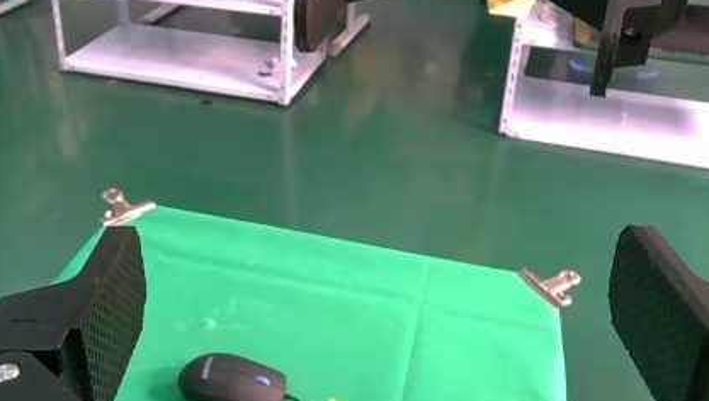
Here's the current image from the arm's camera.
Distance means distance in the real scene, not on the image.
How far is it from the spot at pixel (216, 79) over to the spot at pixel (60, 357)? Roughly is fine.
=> 9 feet
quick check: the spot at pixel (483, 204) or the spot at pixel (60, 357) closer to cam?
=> the spot at pixel (60, 357)
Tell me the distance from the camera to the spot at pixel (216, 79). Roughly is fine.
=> 9 feet
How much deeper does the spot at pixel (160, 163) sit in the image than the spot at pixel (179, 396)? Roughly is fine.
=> 6 feet
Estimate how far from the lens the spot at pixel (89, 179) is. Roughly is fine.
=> 7 feet
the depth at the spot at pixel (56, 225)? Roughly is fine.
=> 7 feet
